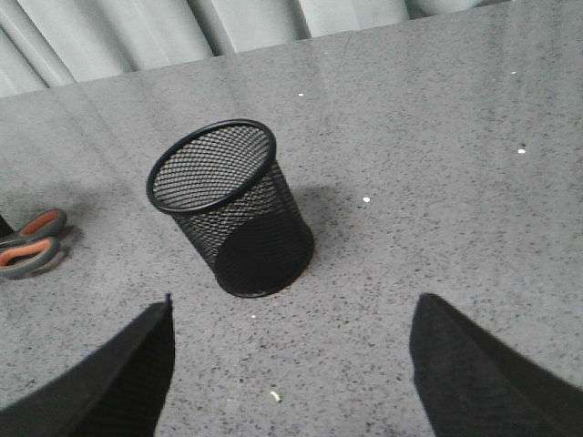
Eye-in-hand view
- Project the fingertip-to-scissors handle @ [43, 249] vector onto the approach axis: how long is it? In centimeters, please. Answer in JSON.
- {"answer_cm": 28.4}
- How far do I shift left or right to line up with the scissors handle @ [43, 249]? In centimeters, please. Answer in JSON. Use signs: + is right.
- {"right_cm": -23.1}
